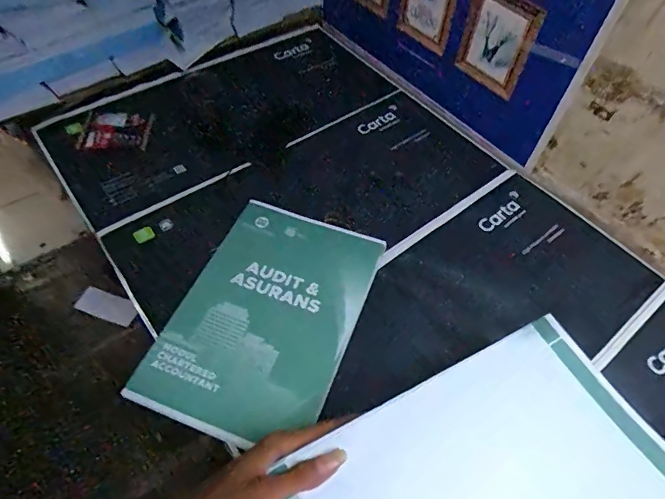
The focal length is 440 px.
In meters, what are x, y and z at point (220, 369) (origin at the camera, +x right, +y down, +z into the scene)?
(-0.133, 0.143, 0.530)

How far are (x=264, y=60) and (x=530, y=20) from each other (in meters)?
0.501

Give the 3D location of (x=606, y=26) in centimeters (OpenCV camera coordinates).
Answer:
(34.4, -28.0, 54.5)

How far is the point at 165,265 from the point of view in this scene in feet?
2.630

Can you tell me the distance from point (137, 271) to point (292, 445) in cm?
50.8

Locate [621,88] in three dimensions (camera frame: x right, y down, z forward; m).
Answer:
(0.376, -0.210, 0.564)

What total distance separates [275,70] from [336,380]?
668mm

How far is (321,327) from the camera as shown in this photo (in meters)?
0.563

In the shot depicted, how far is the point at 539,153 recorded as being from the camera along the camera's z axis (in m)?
0.712

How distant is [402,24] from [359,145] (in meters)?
0.248

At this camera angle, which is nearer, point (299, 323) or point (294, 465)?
point (294, 465)

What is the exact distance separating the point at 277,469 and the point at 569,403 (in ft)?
0.880

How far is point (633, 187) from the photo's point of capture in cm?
61.8

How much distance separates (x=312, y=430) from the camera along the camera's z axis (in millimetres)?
388

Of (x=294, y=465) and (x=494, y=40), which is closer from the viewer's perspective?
(x=294, y=465)

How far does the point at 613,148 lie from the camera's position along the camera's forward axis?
613mm

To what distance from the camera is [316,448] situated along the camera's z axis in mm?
370

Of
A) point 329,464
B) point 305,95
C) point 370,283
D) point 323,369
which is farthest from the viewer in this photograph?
point 305,95

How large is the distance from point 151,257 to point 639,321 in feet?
2.498

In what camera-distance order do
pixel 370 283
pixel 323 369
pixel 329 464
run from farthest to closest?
pixel 370 283, pixel 323 369, pixel 329 464

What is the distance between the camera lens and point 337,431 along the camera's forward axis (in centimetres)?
38.0

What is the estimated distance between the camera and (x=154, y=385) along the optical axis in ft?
1.674

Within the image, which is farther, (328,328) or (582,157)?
(582,157)
